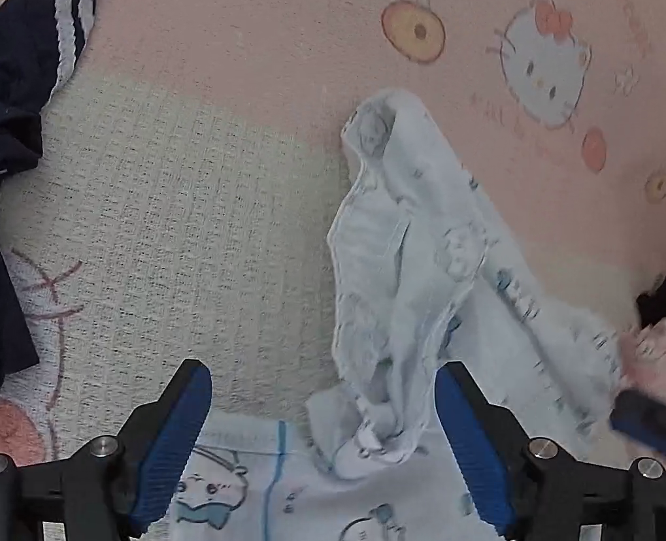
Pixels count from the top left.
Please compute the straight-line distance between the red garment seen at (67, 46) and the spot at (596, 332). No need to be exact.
Red garment not visible.
